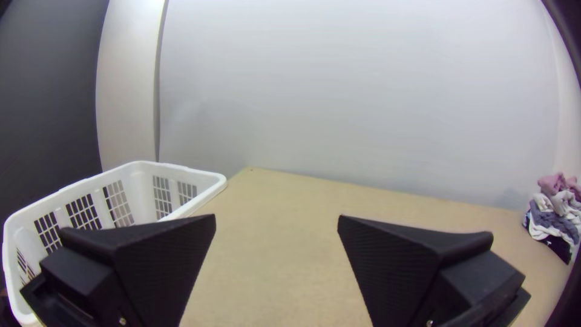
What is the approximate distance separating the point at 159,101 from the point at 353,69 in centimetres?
65.6

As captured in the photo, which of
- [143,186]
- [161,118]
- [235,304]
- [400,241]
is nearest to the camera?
[400,241]

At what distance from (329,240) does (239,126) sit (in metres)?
0.42

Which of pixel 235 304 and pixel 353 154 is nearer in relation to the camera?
pixel 235 304

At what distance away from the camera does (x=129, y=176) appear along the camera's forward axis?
564mm

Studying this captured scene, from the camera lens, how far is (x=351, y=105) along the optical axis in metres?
0.50

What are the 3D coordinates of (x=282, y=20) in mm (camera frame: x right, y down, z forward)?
(19, -396, 464)

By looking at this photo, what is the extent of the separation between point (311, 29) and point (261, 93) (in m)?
0.23

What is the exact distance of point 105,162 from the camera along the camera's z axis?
0.87 m

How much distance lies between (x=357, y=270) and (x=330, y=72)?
50.7cm

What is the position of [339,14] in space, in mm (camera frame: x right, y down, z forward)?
(168, -402, 421)

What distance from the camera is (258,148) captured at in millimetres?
596

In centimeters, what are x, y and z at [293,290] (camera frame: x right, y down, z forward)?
(2.0, 13.4, 20.0)

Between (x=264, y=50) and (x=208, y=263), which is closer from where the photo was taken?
(x=208, y=263)

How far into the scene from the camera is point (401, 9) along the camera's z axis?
364 millimetres

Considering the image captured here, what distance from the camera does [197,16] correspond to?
508 mm

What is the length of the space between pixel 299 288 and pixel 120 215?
2.045 feet

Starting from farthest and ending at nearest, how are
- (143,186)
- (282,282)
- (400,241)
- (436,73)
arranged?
(143,186) > (436,73) > (282,282) > (400,241)

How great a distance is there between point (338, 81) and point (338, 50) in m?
0.08

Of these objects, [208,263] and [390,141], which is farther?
[390,141]

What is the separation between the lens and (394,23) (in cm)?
38.7

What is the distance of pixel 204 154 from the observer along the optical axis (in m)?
0.65

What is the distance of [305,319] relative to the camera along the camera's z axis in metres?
0.16
